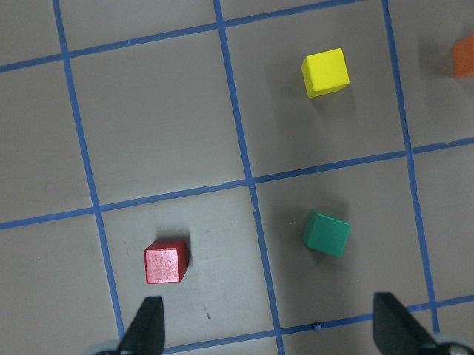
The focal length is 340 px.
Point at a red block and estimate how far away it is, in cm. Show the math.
Pixel: (165, 257)
Opposite edges: (145, 263), (187, 260)
Size in the image = sqrt((187 - 145)^2 + (263 - 260)^2) = 42 px
True size ≈ 6.3 cm
Distance from the camera = focal length * true size / size in the image = 340 * 6.3 / 42 = 51.0 cm
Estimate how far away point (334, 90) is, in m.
0.495
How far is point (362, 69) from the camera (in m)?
0.508
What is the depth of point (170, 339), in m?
0.536
